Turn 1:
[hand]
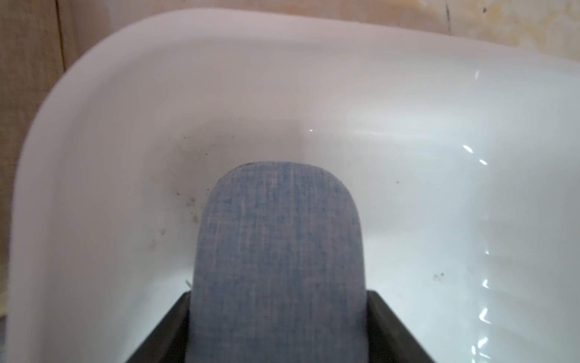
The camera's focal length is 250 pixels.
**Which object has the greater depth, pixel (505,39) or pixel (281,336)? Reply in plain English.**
I'd go with pixel (505,39).

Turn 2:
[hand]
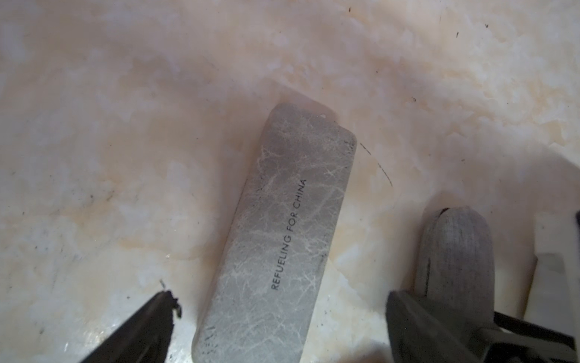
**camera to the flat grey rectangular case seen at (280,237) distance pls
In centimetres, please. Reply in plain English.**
The flat grey rectangular case seen at (280,237) sits about 15.9cm away.

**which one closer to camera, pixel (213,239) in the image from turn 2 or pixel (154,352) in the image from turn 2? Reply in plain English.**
It looks like pixel (154,352) in the image from turn 2 is nearer.

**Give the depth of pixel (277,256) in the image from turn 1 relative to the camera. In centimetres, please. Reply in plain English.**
8.1cm.

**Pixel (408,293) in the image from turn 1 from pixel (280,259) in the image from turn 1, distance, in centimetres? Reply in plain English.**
Somewhere around 12.1cm.

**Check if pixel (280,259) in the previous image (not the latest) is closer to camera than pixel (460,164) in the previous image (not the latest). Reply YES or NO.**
YES

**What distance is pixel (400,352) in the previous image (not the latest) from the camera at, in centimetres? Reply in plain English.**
I'd estimate 7.0cm.

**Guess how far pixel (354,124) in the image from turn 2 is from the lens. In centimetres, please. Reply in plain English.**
The depth is 21.9cm.

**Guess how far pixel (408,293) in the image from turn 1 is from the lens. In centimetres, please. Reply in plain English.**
Pixel (408,293) in the image from turn 1 sits about 16.6cm away.

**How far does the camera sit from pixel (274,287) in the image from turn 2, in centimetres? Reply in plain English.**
15.7cm, roughly.

